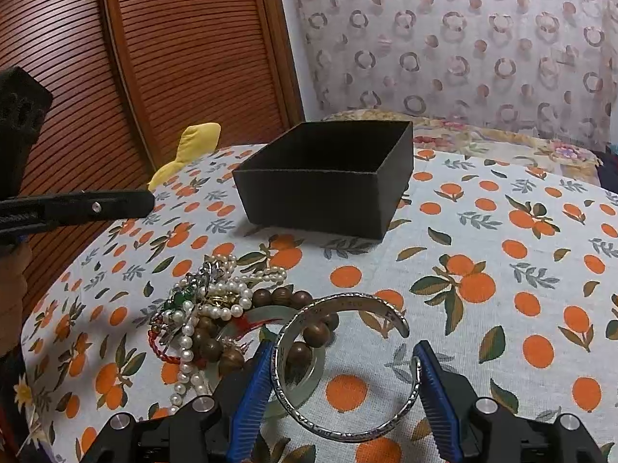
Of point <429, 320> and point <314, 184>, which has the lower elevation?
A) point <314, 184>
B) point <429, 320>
B)
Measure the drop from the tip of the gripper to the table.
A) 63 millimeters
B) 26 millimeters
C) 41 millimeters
B)
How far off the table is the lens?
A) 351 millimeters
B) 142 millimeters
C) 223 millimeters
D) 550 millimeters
B)
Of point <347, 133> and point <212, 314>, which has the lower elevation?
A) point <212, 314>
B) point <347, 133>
A)
